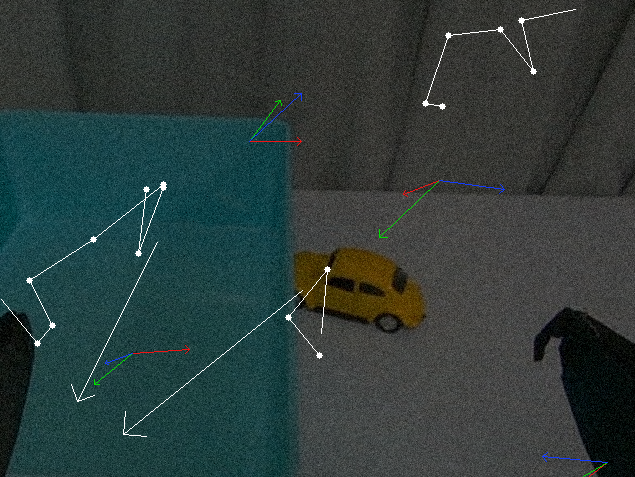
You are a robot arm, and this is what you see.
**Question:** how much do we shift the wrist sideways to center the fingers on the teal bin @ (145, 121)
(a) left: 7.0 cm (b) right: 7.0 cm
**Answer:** a

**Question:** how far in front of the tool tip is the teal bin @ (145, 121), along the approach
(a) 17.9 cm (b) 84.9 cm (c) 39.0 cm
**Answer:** c

